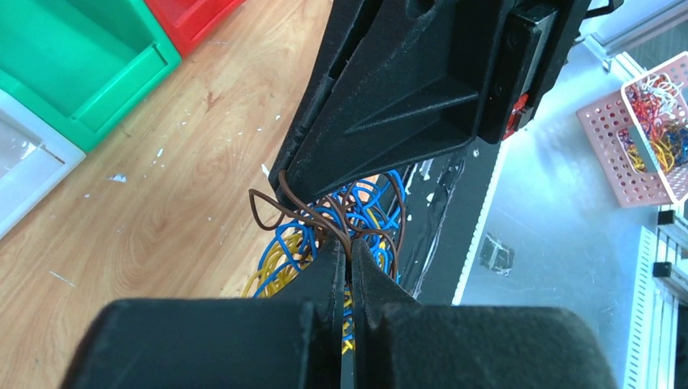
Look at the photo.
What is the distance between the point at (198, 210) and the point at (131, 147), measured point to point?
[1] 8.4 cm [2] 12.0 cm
1
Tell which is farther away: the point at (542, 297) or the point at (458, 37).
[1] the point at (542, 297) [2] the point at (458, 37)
1
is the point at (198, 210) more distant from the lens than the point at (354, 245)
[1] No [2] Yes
2
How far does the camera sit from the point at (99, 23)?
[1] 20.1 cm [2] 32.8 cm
2
